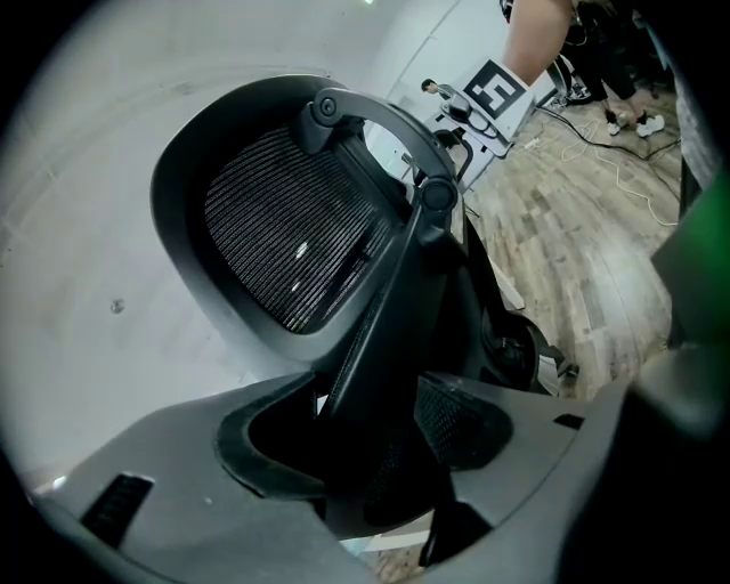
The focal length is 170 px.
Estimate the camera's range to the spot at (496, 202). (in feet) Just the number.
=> 6.9
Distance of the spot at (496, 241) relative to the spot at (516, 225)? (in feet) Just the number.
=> 1.0
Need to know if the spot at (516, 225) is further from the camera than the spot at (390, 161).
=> No.
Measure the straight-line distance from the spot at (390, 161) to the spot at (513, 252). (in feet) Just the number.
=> 13.2
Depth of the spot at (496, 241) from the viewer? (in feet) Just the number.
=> 5.9
